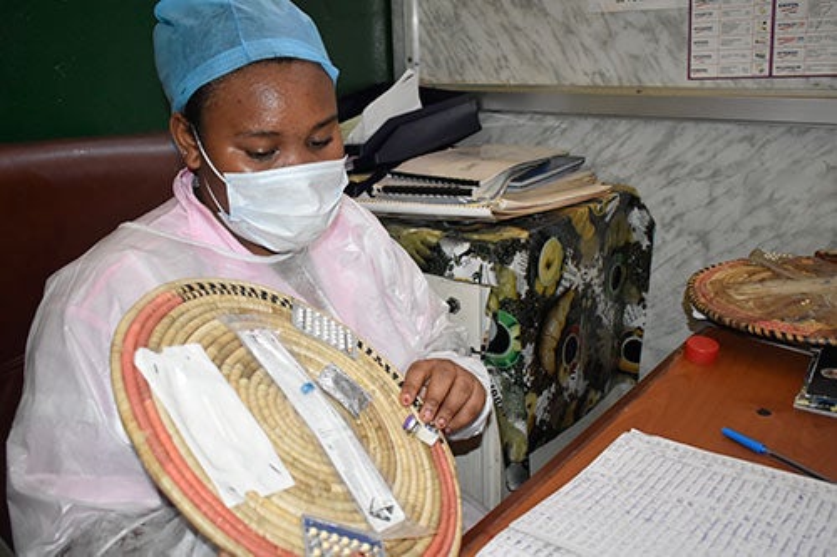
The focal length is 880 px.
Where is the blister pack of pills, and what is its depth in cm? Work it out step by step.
Pixel: (338, 541)
Edges: (303, 534), (384, 549)
Apparent size = √((384 − 303)² + (549 − 534)²) = 82 px
Physical size ≈ 6.4 cm
Distance = focal length × physical size ÷ apparent size = 880 × 6.4 ÷ 82 = 68.7 cm
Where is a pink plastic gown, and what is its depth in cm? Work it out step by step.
Pixel: (84, 318)
Edges: (10, 469), (385, 235)
Apparent size = √((385 − 10)² + (469 − 235)²) = 442 px
Physical size ≈ 42.9 cm
Distance = focal length × physical size ÷ apparent size = 880 × 42.9 ÷ 442 = 85.4 cm
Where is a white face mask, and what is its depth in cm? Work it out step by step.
Pixel: (282, 203)
Edges: (218, 208), (340, 198)
Apparent size = √((340 − 218)² + (208 − 198)²) = 122 px
Physical size ≈ 13.5 cm
Distance = focal length × physical size ÷ apparent size = 880 × 13.5 ÷ 122 = 97.4 cm
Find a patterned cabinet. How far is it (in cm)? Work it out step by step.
Pixel: (549, 306)
Edges: (526, 477), (546, 213)
Apparent size = √((546 − 526)² + (477 − 213)²) = 265 px
Physical size ≈ 38.7 cm
Distance = focal length × physical size ÷ apparent size = 880 × 38.7 ÷ 265 = 128.5 cm
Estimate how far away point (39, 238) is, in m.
0.983
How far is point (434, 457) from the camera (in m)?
0.816
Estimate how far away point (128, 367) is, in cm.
68.5
